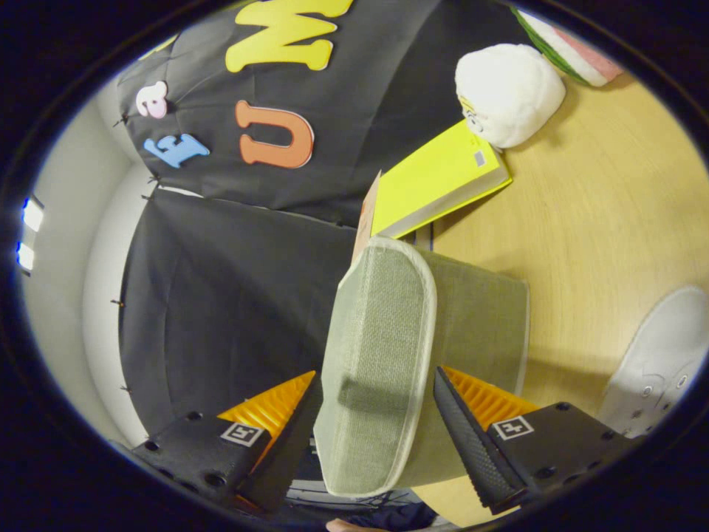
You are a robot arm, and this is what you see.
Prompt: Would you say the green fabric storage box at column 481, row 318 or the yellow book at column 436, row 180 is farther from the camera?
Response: the yellow book

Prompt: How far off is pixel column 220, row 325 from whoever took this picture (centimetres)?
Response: 91.8 cm from the camera.

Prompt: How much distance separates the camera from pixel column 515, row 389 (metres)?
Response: 0.154 m or so.

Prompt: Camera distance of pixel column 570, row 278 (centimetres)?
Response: 14.2 cm, roughly.

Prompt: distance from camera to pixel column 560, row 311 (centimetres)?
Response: Its depth is about 14.4 cm.

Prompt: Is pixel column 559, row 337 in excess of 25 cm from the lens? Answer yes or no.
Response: No

